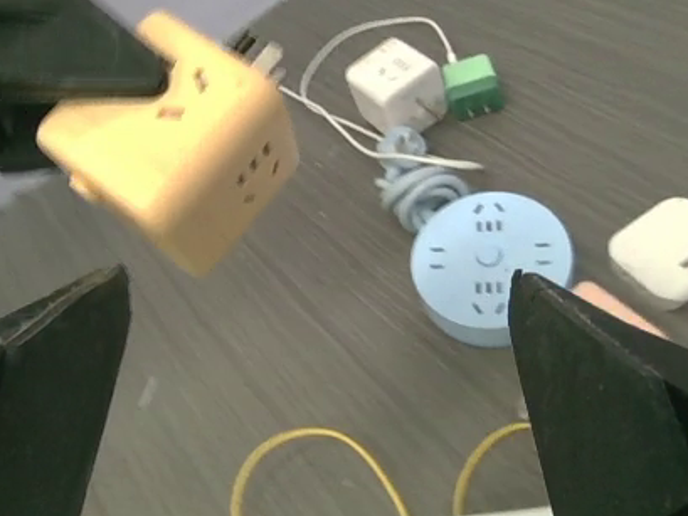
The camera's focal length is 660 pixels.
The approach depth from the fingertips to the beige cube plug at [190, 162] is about 4.9 cm.
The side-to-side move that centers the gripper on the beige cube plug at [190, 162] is 3.6 cm left.
